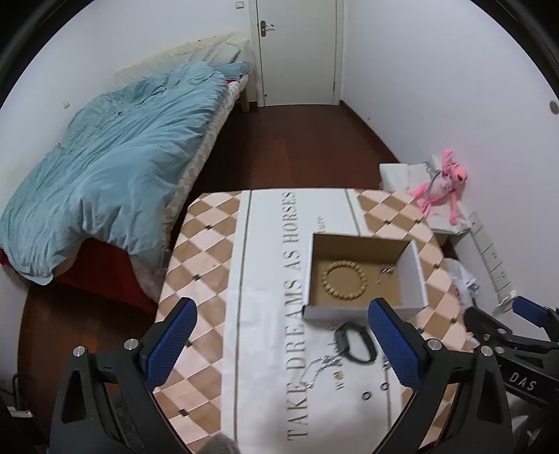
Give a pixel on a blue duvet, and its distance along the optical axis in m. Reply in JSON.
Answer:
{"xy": [111, 168], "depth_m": 0.352}

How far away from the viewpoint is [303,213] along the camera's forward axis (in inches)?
17.92

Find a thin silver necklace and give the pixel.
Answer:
(320, 367)

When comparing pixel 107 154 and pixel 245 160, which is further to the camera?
pixel 245 160

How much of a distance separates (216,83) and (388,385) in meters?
1.406

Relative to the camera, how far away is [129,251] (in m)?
0.359

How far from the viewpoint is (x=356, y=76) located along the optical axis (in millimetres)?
1529

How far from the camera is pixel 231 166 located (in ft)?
4.472

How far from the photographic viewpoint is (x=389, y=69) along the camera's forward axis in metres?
0.994

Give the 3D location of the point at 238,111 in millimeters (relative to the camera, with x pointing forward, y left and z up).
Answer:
(2074, 475, 1415)

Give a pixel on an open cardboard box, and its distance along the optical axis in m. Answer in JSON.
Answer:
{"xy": [418, 272], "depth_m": 0.281}

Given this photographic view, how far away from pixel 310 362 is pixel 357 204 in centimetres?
35.0

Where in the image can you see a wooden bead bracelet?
[344, 281]

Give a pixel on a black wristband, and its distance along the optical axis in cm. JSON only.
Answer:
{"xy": [355, 344], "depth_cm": 28.8}

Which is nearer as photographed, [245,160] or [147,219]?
[147,219]

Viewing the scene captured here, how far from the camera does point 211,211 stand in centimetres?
47.1

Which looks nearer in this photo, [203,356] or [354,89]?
[203,356]

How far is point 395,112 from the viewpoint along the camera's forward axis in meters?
1.111

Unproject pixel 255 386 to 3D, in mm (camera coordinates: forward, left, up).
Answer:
(255, 37, -216)

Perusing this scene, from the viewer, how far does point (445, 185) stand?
0.714 m

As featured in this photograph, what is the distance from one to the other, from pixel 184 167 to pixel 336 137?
139.4cm

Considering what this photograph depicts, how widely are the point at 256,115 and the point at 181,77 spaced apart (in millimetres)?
932
